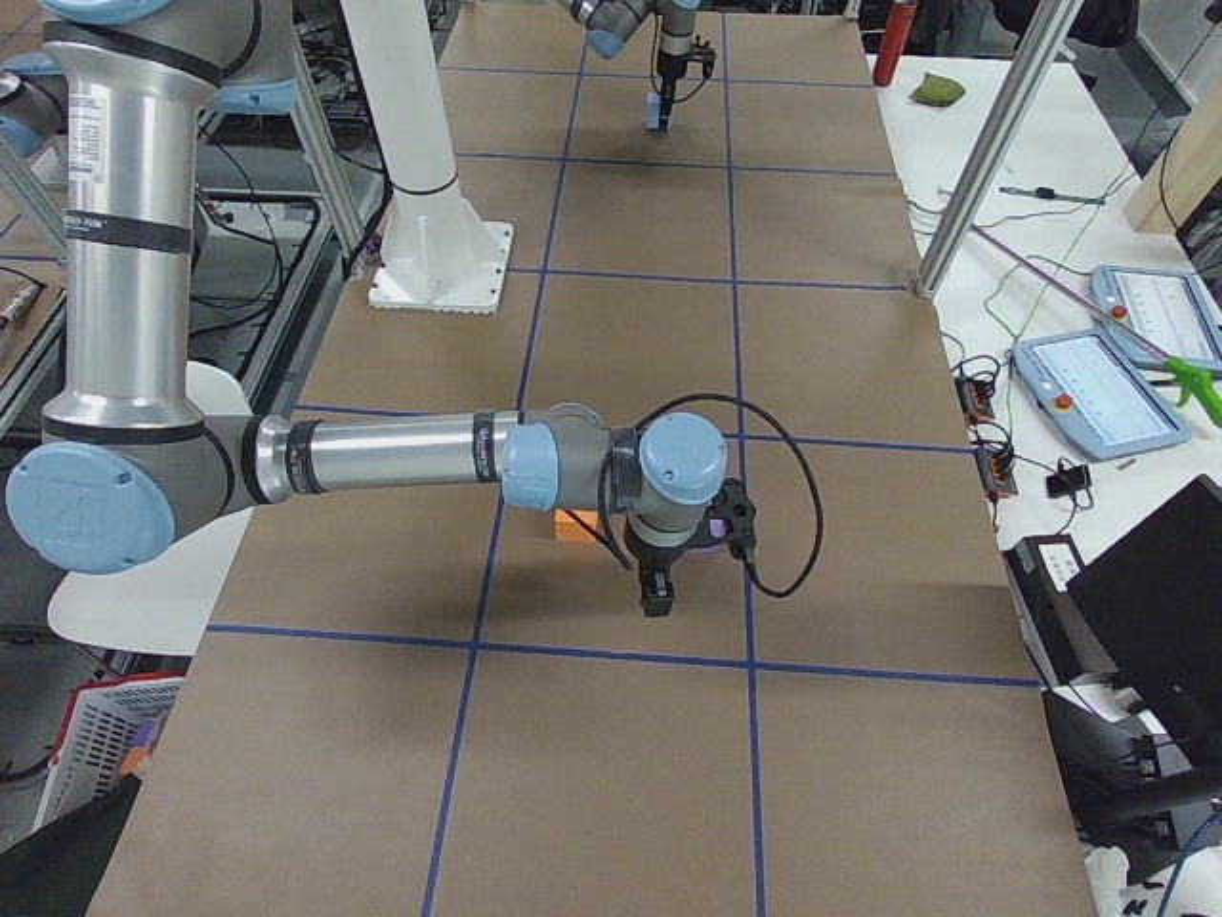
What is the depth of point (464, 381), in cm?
130.3
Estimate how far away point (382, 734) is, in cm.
94.9
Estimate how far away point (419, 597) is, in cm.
106.0
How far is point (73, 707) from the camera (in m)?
1.591
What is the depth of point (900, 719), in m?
0.960
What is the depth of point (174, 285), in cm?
58.2
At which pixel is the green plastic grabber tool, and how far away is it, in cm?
(1190, 377), 133.0 cm
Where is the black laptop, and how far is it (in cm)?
(1152, 600), 86.9 cm
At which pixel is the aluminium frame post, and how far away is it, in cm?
(1001, 149), 115.1 cm
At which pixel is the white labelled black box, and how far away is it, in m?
(1041, 572), 1.130 m
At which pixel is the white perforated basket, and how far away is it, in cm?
(104, 717), 164.2 cm
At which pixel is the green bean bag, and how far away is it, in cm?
(936, 90), 203.5 cm
